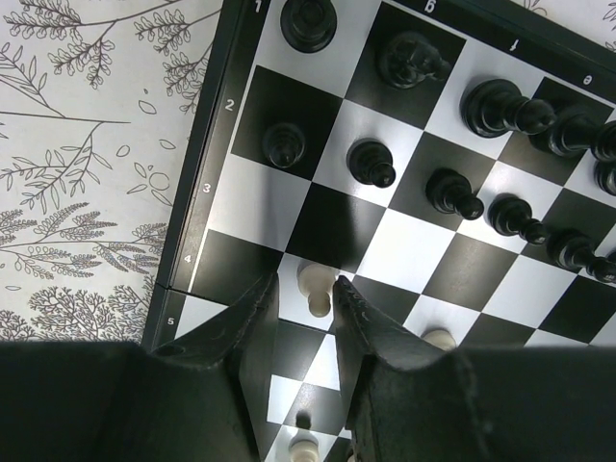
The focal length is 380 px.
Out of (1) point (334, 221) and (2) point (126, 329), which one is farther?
(2) point (126, 329)

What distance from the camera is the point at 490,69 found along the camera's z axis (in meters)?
0.128

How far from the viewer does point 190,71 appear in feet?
0.455

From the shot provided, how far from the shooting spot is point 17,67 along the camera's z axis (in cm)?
13.5

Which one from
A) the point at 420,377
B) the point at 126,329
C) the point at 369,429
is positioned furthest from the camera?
the point at 126,329

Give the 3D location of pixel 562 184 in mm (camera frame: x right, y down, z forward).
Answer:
(100, -20, 147)

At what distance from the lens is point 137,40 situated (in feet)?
0.438

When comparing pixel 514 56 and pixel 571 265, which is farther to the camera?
pixel 571 265

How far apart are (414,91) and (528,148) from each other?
50 mm

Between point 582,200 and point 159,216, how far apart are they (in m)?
0.176

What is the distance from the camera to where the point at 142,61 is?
136 millimetres

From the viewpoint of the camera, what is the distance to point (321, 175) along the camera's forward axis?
140 millimetres

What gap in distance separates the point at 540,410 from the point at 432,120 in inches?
4.70

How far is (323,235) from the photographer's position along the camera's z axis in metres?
0.151

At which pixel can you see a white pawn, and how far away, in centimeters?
(317, 290), 15.0 centimeters

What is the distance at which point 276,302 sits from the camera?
0.132 meters

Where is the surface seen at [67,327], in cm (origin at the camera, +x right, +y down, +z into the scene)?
(-11.9, 4.6, 18.3)
